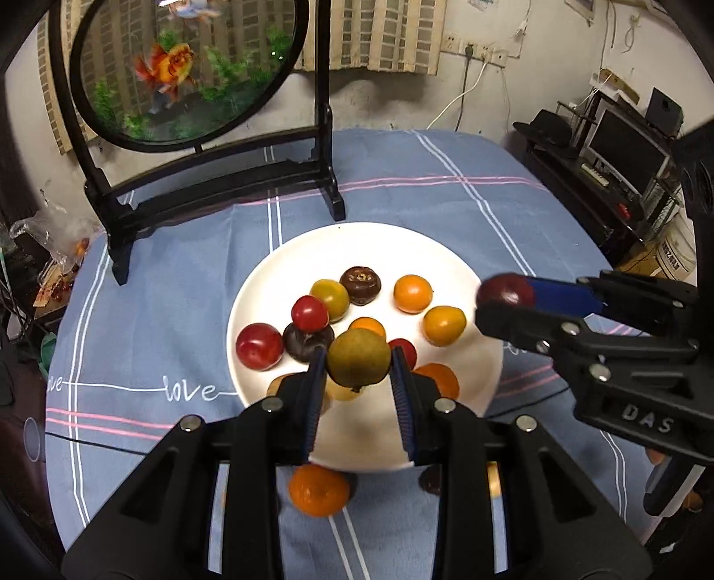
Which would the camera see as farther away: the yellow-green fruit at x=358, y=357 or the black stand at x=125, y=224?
black stand
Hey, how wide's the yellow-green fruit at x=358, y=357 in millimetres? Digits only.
27
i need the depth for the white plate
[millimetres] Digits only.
201
